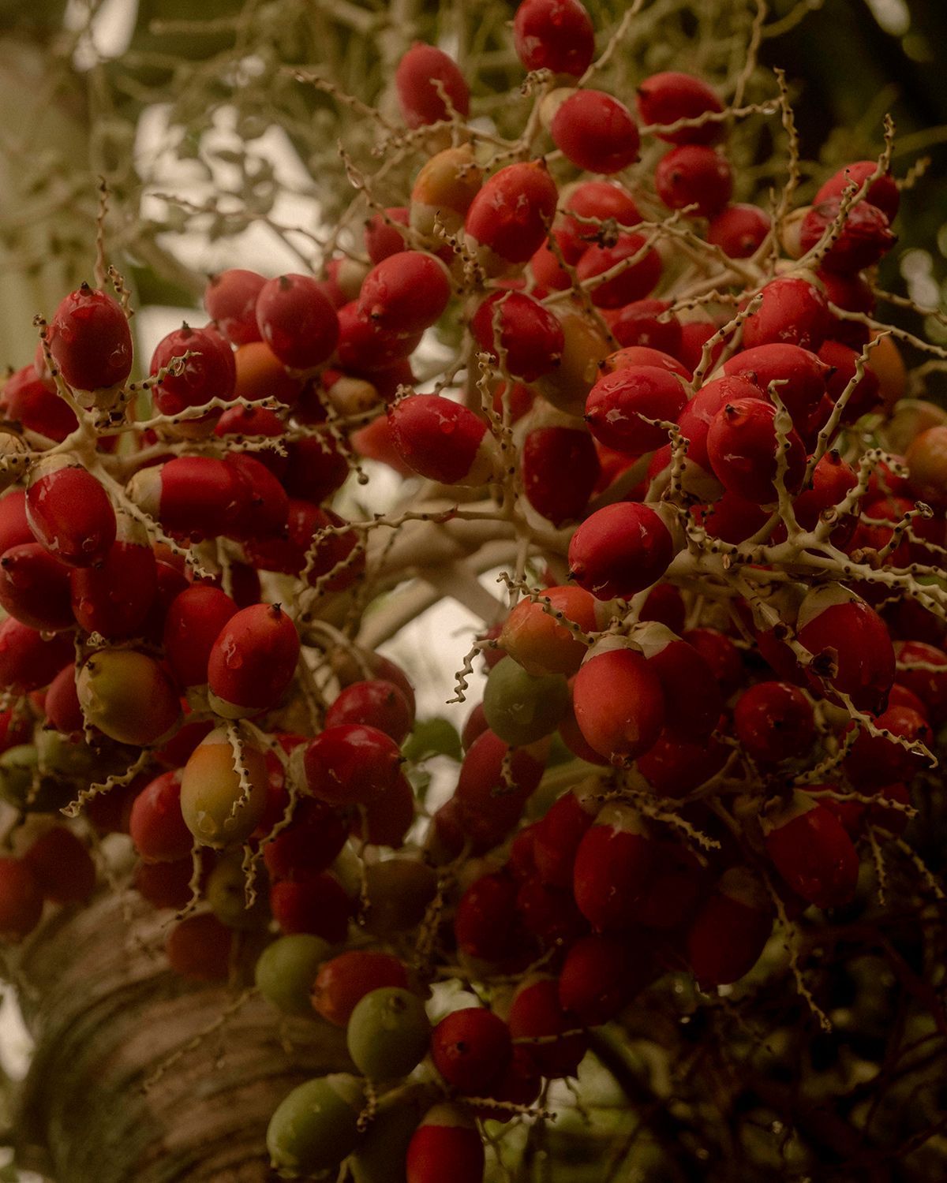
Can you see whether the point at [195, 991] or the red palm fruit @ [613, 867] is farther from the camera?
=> point at [195, 991]
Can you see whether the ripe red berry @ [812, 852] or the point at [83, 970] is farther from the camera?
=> point at [83, 970]
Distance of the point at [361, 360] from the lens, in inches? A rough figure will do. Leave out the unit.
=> 19
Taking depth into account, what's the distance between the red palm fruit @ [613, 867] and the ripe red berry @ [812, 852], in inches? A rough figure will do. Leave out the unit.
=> 2
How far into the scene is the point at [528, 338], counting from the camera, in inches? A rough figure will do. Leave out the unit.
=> 17
